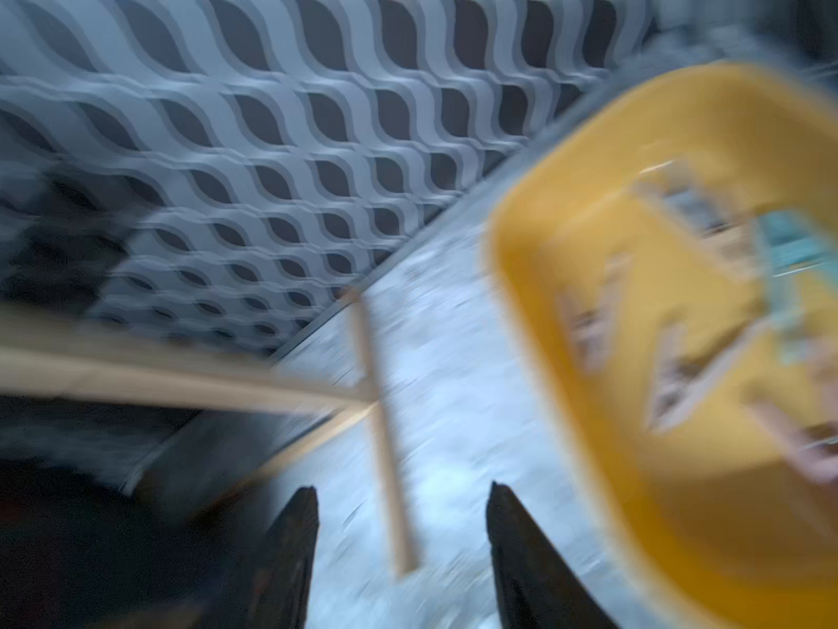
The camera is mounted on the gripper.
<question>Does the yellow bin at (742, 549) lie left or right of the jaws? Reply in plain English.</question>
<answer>In the photo, the yellow bin is found to the right of the gripper.</answer>
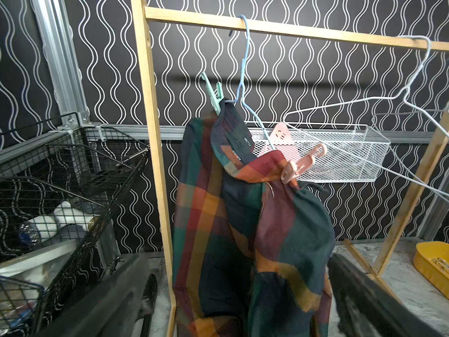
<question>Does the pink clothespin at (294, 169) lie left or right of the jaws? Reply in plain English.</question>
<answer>In the photo, the pink clothespin at (294, 169) is found to the right of the gripper.</answer>
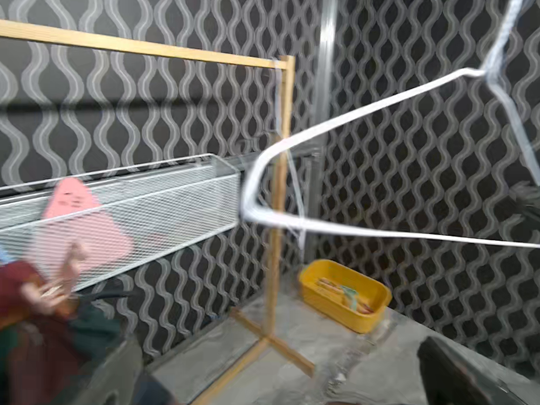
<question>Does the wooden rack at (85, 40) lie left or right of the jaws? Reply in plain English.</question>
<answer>In the photo, the wooden rack is found to the left of the gripper.</answer>
